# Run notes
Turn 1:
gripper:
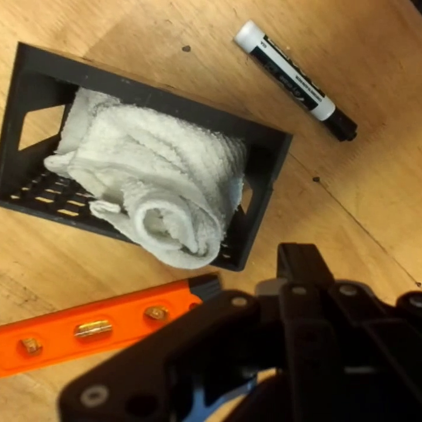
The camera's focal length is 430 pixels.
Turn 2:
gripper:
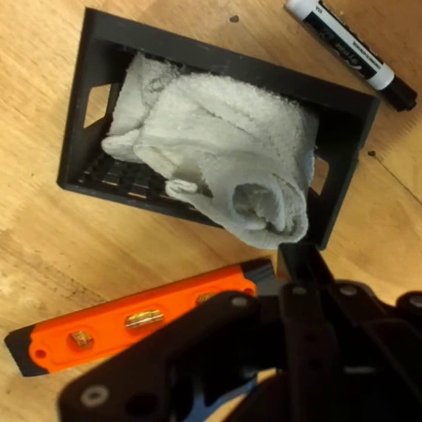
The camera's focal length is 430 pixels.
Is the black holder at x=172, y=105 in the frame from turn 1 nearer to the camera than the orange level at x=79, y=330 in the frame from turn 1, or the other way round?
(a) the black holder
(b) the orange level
a
